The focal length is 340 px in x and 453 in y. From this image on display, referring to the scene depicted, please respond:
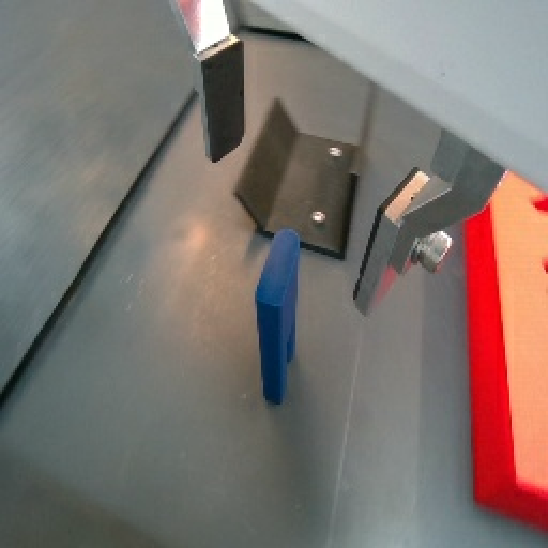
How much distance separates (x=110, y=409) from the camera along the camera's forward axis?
9.84 inches

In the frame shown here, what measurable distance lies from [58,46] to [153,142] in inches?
4.23

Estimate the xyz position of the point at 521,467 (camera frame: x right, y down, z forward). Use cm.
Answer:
(13.4, 7.6, 17.5)

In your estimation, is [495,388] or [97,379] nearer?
[495,388]

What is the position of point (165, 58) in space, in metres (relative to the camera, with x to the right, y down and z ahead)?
(-0.125, -0.201, 0.410)

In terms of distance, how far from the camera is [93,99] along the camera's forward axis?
0.339 meters

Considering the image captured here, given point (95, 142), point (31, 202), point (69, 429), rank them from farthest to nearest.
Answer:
point (95, 142)
point (31, 202)
point (69, 429)

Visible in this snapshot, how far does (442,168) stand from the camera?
3.59 inches

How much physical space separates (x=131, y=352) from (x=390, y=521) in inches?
8.28

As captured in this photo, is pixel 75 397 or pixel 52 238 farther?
pixel 52 238

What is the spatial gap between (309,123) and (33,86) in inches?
11.10

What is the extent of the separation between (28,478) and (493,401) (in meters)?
0.307

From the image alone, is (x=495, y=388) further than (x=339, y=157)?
No

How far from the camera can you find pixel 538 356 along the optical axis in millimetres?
203

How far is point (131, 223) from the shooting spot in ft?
1.108

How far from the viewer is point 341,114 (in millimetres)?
405

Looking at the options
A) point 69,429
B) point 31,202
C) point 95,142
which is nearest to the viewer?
point 69,429

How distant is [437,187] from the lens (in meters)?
0.094

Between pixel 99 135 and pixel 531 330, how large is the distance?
38.3 cm

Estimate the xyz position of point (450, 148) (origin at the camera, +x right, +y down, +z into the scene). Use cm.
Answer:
(4.8, -2.5, 8.7)

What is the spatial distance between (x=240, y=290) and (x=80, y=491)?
0.160 meters

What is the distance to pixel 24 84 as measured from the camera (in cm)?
30.0

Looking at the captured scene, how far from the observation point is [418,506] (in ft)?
0.698
